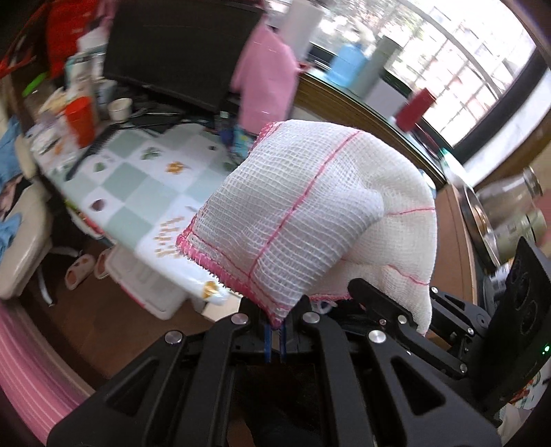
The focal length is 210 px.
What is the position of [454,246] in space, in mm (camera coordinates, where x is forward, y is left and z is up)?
(333, -390, -49)

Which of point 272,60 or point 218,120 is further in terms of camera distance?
point 218,120

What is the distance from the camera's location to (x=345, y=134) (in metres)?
0.089

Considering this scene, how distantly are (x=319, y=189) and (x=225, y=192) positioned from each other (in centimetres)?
4.2

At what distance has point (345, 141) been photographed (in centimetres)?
8.7

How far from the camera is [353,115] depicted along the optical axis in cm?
46.3

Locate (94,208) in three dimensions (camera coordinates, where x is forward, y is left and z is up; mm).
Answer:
(346, 397, 34)

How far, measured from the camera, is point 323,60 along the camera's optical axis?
1.546 ft

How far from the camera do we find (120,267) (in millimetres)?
480

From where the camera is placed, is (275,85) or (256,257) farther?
(275,85)

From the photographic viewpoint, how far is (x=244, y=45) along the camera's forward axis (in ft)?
1.135

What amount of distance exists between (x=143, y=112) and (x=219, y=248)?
650 millimetres

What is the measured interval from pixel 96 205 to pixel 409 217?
53.5 cm

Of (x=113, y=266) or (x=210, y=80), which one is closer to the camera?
(x=210, y=80)

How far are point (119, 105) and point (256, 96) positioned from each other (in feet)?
1.395

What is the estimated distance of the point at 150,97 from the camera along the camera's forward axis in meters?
0.509

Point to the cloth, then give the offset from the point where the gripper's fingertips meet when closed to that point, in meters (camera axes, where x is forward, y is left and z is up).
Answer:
(310,213), offset (-0.051, -0.014, 0.038)

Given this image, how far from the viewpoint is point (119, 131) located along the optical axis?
46.2cm
